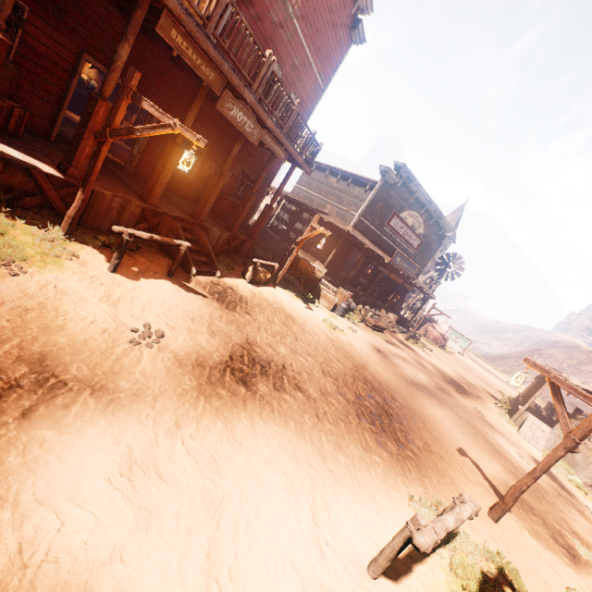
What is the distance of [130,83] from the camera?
17.0 ft

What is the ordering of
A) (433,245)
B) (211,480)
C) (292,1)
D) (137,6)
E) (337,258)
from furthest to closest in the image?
(433,245) > (337,258) > (292,1) > (137,6) > (211,480)

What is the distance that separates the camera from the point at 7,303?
12.1 ft

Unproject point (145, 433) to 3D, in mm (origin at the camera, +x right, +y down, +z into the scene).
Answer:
(-1640, 1499, 3230)

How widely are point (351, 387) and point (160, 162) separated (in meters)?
7.71

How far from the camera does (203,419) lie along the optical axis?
3.87 meters

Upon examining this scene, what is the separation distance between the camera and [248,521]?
3.03m

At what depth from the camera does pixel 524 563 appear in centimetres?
521

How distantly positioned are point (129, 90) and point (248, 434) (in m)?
6.06

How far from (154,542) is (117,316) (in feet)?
10.8

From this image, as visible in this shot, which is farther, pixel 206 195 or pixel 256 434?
pixel 206 195

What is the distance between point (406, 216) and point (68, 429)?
21326 mm

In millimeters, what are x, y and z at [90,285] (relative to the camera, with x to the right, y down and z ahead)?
(-3447, -178, 4957)

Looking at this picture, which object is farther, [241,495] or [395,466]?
[395,466]

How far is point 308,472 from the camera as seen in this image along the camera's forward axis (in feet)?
13.6

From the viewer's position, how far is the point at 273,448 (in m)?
4.16

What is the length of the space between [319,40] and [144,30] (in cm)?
859

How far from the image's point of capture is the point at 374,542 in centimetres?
371

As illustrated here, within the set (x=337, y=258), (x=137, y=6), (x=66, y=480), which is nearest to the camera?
(x=66, y=480)

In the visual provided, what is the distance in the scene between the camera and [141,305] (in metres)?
5.36

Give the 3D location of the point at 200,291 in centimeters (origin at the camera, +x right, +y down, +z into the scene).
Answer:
(-241, -10, 746)

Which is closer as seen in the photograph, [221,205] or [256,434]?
[256,434]

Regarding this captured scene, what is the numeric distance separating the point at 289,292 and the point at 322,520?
980 centimetres
